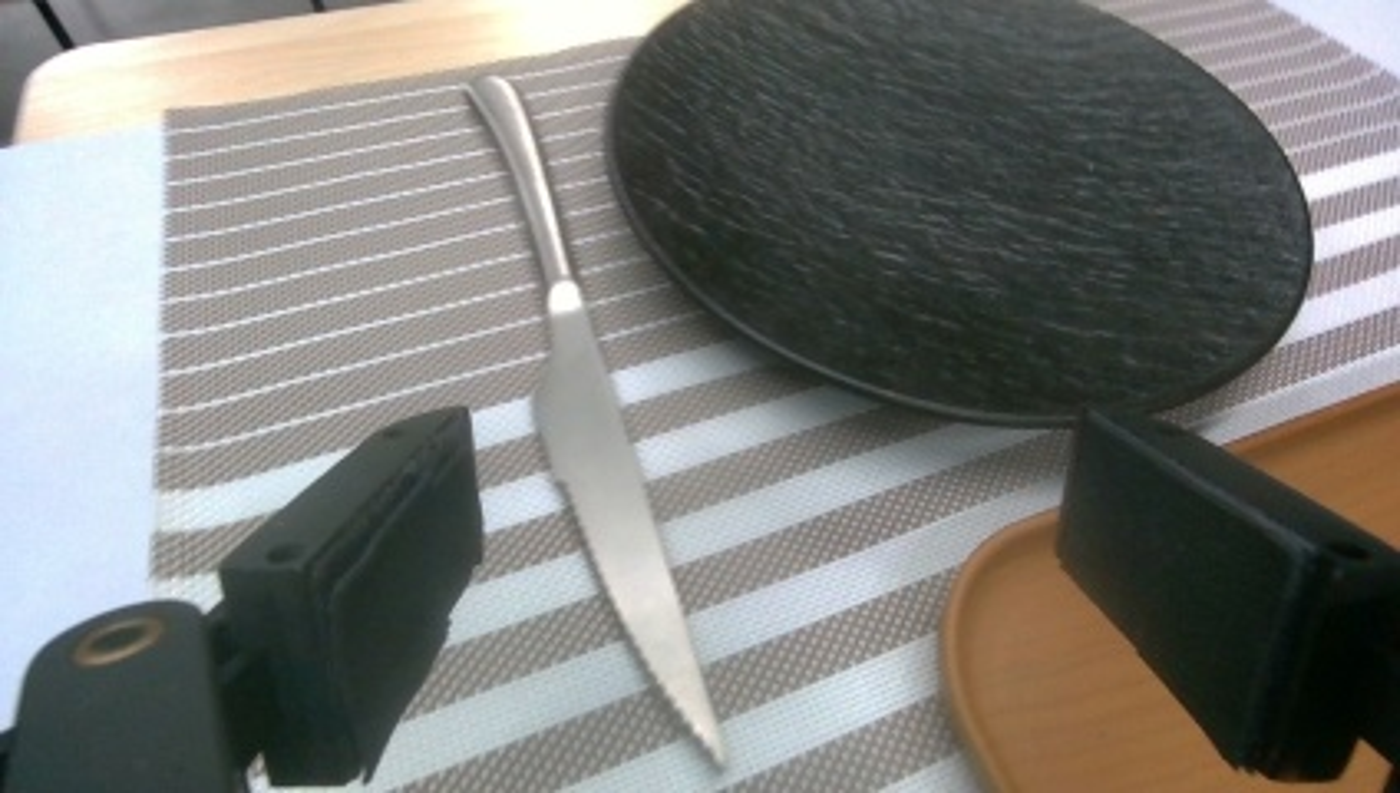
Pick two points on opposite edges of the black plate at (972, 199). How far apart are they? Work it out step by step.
True size ≈ 19.5 cm
Edge pixels: (629, 213), (1309, 213)
Size in pixels = 1309 - 629 = 680 px
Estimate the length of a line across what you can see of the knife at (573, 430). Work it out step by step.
True size ≈ 1.9 cm
Edge pixels: (543, 441), (618, 416)
Size in pixels = √((618 - 543)² + (441 - 416)²) = 79 px
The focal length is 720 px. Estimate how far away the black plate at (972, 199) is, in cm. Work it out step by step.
Distance from the camera = focal length × true size / size in pixels = 720 × 19.5 / 680 = 20.6 cm
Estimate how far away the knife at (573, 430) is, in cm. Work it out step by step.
Distance from the camera = focal length × true size / size in pixels = 720 × 1.9 / 79 = 17.3 cm
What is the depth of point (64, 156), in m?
0.23
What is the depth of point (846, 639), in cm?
15.5
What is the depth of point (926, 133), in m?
0.23
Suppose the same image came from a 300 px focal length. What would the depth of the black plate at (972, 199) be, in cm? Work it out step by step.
Distance from the camera = focal length × true size / size in pixels = 300 × 19.5 / 680 = 8.6 cm
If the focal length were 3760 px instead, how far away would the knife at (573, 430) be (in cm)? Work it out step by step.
Distance from the camera = focal length × true size / size in pixels = 3760 × 1.9 / 79 = 90.4 cm
